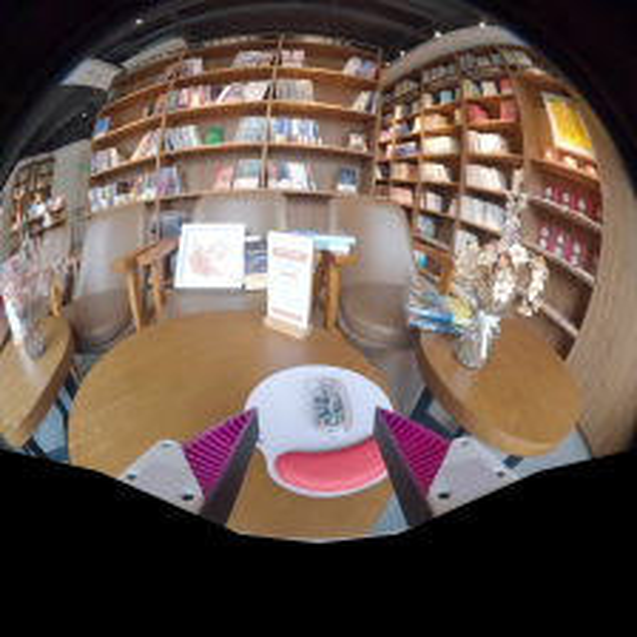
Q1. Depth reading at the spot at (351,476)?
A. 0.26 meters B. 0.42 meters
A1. A

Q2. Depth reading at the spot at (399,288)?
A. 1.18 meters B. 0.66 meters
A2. A

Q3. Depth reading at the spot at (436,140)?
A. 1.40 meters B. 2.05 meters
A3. B

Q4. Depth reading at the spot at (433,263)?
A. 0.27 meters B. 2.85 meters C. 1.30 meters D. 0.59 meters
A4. B

